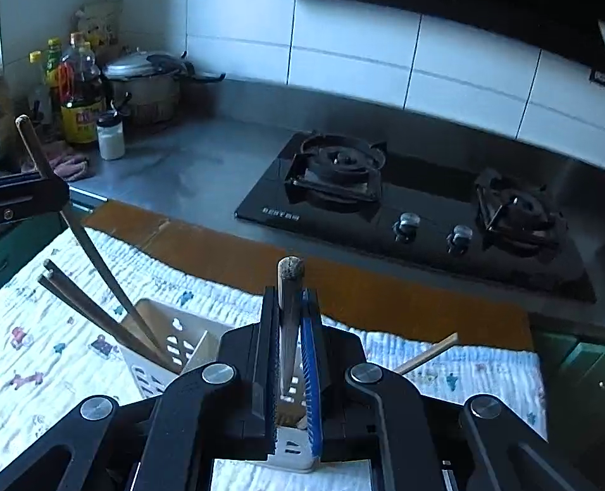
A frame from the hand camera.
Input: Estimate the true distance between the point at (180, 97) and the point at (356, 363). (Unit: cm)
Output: That's roughly 116.8 centimeters.
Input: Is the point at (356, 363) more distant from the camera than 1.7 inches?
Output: yes
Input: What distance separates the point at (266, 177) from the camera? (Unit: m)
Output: Approximately 0.834 meters.
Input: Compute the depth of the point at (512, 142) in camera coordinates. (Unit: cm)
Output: 91.6 centimeters, roughly.
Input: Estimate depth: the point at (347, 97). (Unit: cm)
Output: The depth is 97.9 centimeters.
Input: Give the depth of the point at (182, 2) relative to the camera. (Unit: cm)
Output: That's 93.7 centimeters.
